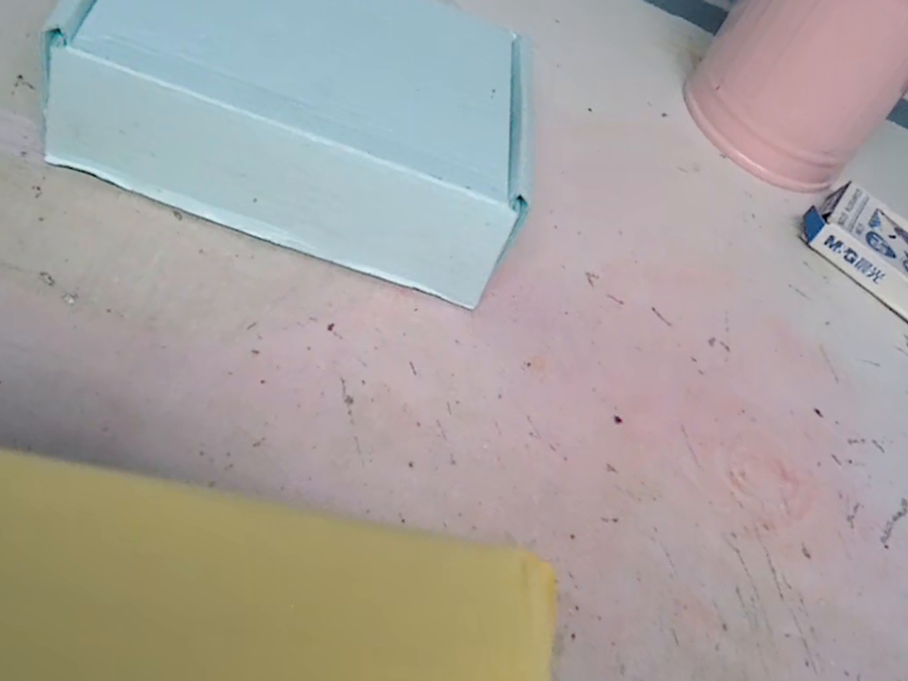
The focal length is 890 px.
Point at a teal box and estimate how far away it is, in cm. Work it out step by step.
Pixel: (287, 97)
Opposite edges: (55, 9), (527, 180)
Span in pixels = √((527 - 55)² + (180 - 9)²) = 502 px
Physical span ≈ 15.4 cm
Distance = focal length × physical span / span in pixels = 890 × 15.4 / 502 = 27.3 cm
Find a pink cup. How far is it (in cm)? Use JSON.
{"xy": [850, 20], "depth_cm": 39.0}
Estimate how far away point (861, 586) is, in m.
0.302
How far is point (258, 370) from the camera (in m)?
0.268
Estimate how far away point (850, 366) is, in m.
0.377
